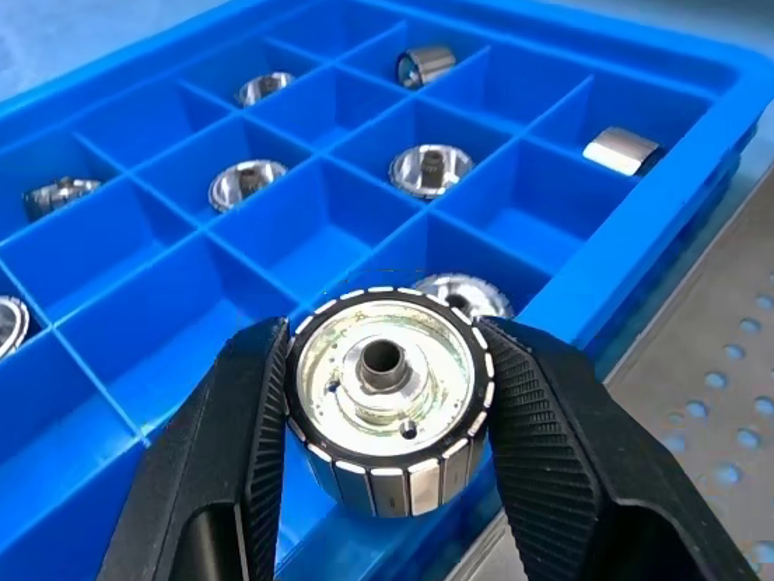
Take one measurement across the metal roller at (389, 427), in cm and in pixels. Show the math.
Actual size ≈ 3.8 cm
Edge pixels: (389, 289), (389, 515)
Size in pixels = 515 − 289 = 226 px
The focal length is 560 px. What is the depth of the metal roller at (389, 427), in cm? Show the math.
Depth = focal length × actual size ÷ size in pixels = 560 × 3.8 ÷ 226 = 9.4 cm
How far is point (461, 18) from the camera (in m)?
0.25
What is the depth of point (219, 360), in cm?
8.3
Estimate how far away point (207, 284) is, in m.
0.20
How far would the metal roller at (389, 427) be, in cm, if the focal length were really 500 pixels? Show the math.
Depth = focal length × actual size ÷ size in pixels = 500 × 3.8 ÷ 226 = 8.4 cm
